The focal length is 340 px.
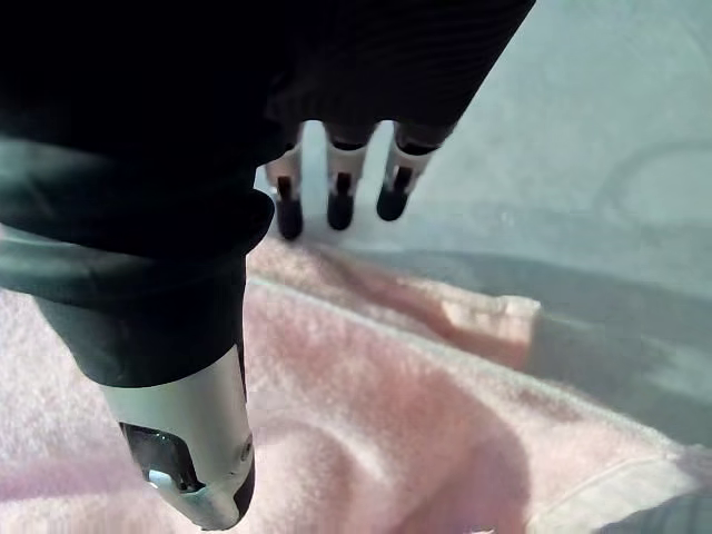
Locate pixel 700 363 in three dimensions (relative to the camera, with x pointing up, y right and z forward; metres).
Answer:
(-0.054, 0.229, 0.212)

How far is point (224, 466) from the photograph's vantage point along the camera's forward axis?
78 mm

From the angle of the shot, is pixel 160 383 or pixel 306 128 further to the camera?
pixel 306 128

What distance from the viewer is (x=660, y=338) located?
208mm

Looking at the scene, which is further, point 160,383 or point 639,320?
point 639,320

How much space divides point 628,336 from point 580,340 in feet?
0.105

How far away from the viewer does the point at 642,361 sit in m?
0.210

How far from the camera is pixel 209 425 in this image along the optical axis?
71 millimetres

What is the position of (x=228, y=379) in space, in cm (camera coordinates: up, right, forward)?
(-2.1, -2.5, 7.1)

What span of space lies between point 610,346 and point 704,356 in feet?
0.228

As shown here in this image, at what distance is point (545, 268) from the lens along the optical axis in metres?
0.197

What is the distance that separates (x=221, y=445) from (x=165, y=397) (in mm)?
19

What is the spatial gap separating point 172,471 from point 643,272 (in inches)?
10.12

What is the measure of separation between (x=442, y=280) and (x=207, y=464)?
150mm

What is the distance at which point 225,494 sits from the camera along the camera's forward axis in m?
0.081

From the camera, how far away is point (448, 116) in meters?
0.076

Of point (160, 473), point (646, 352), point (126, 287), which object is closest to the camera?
point (126, 287)

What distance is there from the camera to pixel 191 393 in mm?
66

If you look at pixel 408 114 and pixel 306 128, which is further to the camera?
pixel 306 128

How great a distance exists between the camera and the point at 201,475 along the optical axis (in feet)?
0.246

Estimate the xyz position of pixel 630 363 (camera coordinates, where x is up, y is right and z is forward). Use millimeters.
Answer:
(-53, 178, 209)

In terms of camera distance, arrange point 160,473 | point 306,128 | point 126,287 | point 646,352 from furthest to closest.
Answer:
point 646,352 > point 306,128 > point 160,473 > point 126,287

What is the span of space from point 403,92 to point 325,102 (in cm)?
1.5
